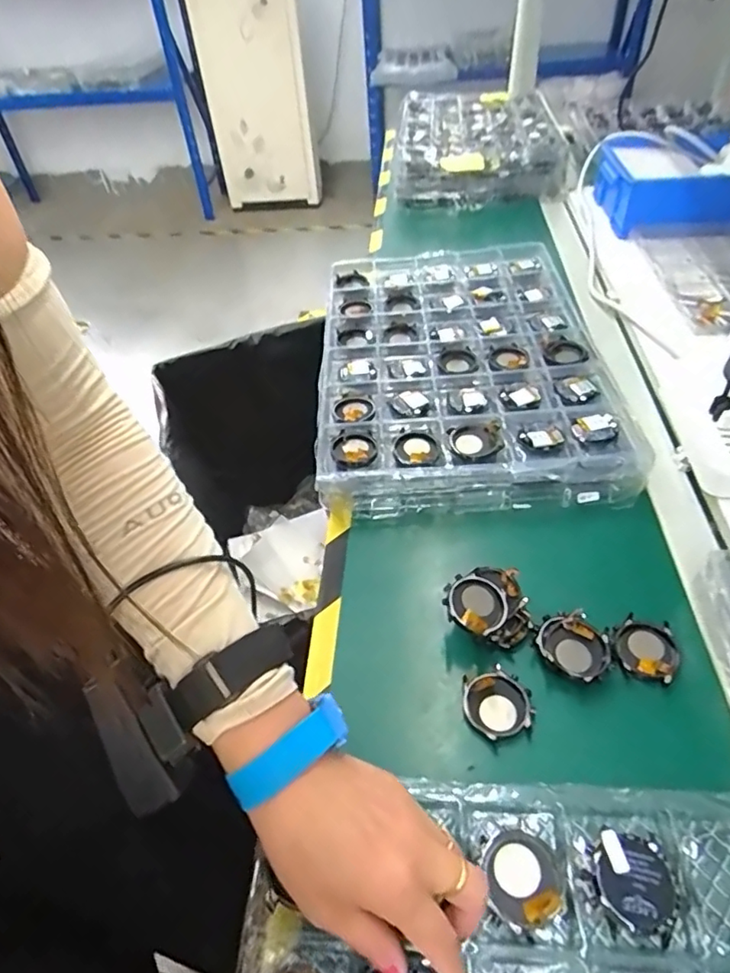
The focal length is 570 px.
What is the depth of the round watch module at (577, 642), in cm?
42.5
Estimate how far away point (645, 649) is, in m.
0.418
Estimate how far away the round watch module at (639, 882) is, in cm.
31.1
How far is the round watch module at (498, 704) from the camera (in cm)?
40.8
